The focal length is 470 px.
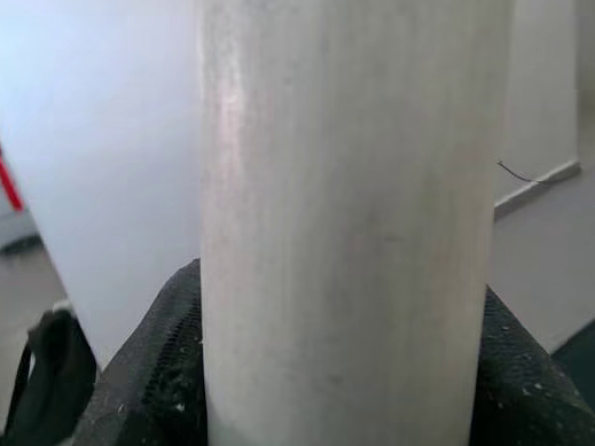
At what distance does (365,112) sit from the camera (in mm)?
57

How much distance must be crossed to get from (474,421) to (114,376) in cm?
5.0

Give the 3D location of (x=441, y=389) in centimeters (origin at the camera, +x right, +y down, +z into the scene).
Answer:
(1.8, 2.1, 5.8)

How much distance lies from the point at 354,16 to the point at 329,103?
1.1 cm

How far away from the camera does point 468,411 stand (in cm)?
6.3

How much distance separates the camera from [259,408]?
57mm

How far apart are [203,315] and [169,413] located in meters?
0.013

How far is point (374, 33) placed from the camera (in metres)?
0.056

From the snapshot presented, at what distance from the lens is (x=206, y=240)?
62mm

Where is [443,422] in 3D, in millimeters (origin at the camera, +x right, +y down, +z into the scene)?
(18, 25, 59)

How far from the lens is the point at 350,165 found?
5.8cm

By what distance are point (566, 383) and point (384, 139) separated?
40 mm

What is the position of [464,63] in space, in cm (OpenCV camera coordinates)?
(2.1, -2.0, 6.0)

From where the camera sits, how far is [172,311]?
0.226 feet

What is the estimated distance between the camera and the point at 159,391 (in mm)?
59

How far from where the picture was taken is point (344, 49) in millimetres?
56
